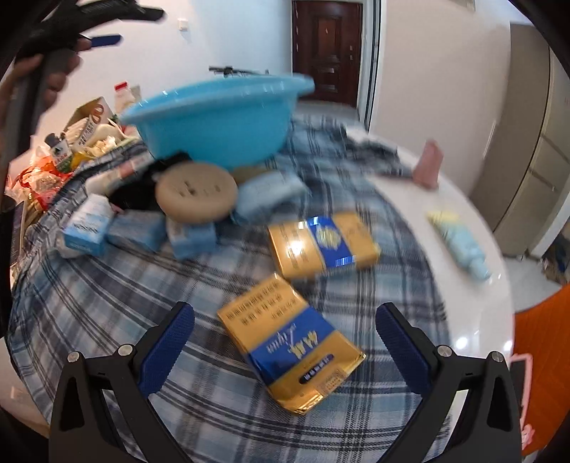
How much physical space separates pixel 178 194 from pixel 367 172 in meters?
0.252

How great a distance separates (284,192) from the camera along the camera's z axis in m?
0.211

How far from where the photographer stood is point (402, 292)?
0.165 metres

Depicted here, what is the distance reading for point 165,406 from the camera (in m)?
0.102

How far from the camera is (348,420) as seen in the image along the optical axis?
100 mm

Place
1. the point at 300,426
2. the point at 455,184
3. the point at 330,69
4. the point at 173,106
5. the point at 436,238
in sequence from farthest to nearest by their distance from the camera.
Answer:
the point at 330,69 > the point at 455,184 > the point at 436,238 > the point at 173,106 > the point at 300,426

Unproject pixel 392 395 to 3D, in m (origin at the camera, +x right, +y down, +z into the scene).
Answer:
(0.073, 0.107, 0.108)

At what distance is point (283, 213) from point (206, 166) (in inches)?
3.77

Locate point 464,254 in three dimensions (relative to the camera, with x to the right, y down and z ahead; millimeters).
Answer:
(186, 15, 171)

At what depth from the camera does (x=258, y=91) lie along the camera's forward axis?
17.9 cm

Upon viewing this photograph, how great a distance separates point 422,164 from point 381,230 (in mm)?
162

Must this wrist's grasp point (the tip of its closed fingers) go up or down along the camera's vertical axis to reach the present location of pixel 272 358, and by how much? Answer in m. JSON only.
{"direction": "down", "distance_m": 0.031}

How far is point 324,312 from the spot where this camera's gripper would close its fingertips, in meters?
0.044

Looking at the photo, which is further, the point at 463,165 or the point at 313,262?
the point at 463,165

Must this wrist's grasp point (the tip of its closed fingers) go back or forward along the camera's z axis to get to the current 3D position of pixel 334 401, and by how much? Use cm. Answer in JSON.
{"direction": "back", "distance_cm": 1.8}

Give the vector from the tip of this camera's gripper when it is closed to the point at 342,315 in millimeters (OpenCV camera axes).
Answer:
(42, 20, 25)

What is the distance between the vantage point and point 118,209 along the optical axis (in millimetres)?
205

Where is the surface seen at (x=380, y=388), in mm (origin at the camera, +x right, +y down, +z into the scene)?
(65, 101, 113)

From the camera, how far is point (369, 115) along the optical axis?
2324 millimetres

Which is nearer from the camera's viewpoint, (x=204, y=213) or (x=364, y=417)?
(x=364, y=417)

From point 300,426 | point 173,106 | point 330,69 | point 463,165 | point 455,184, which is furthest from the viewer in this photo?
point 330,69

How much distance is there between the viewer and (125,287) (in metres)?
0.167

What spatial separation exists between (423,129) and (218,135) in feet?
4.977

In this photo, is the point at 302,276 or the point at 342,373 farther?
the point at 302,276

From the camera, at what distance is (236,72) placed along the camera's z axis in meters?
1.060

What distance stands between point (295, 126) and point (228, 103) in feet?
0.853

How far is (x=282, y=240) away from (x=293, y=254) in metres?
0.017
